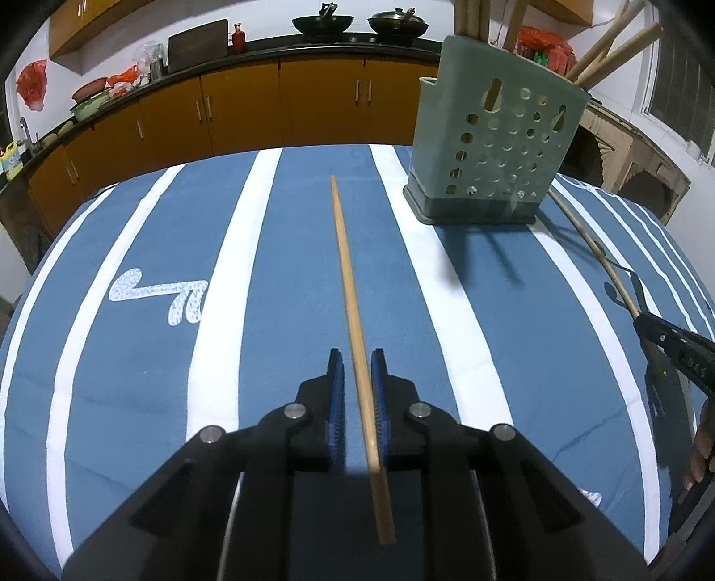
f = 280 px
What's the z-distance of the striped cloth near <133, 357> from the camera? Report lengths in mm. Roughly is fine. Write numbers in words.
one hundred eighteen millimetres
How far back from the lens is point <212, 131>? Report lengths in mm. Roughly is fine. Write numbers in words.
one thousand thirty-one millimetres
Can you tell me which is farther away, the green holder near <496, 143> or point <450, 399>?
the green holder near <496, 143>
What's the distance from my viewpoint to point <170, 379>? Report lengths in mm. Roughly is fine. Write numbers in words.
one hundred fifteen millimetres
